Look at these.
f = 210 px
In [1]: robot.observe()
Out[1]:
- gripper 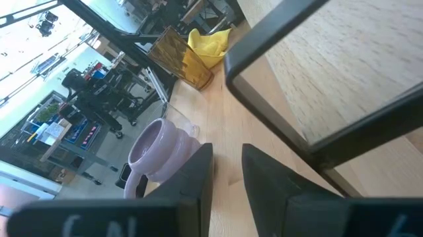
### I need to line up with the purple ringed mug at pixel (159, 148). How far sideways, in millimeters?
Probably 80 millimeters to the left.

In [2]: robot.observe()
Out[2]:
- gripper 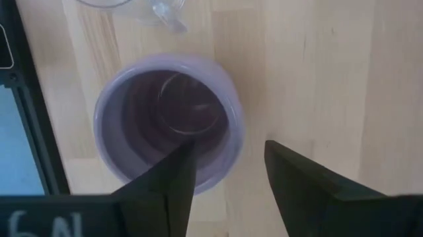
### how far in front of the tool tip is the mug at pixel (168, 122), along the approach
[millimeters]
Close to 98 millimeters.

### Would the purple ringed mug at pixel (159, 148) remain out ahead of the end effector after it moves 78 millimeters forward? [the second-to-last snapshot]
Yes

